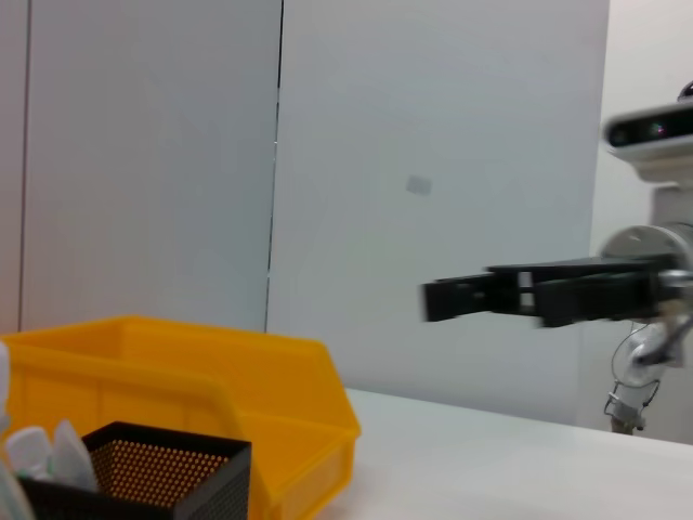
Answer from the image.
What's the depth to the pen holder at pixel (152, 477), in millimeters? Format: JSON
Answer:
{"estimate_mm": 313}
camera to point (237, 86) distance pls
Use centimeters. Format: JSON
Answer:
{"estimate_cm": 78.4}
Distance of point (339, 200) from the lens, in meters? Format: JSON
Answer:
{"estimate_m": 0.865}
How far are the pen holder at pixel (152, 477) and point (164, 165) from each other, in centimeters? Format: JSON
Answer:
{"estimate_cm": 41.6}
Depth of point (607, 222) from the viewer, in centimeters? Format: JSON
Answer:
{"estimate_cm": 243.7}
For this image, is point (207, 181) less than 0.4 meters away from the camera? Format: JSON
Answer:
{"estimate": false}
